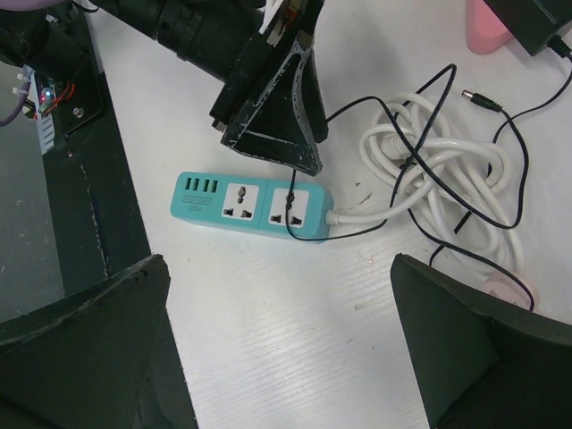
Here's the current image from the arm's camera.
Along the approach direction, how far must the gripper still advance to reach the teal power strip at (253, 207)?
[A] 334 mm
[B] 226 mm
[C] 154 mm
C
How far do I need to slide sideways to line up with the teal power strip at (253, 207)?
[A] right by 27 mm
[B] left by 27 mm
B
